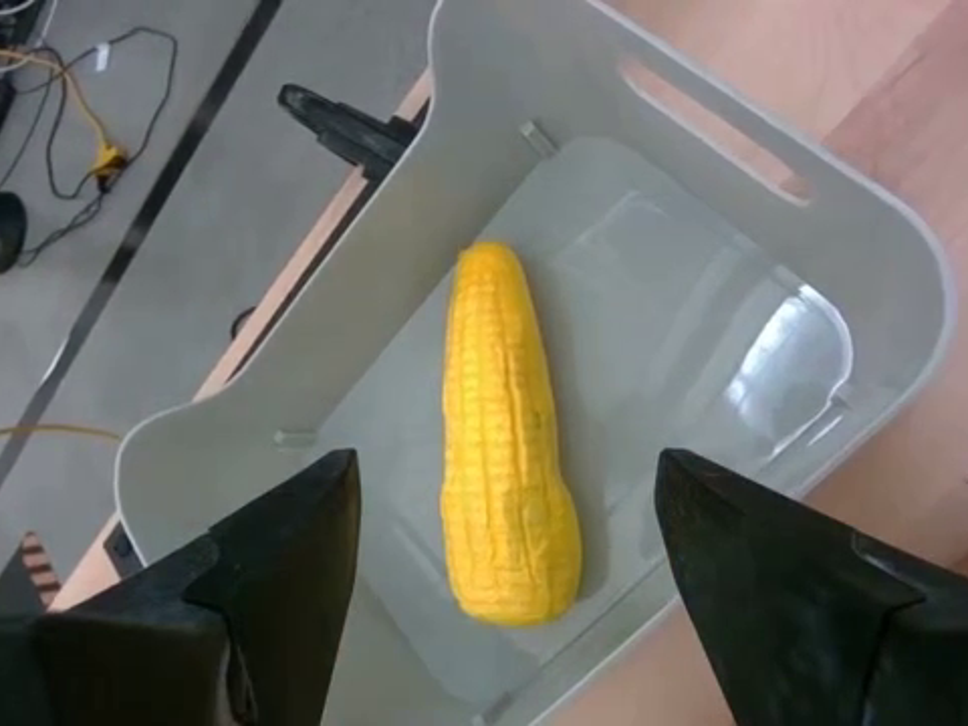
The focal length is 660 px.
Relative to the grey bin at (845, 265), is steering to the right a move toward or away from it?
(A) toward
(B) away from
A
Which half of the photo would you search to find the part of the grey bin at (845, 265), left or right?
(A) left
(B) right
B
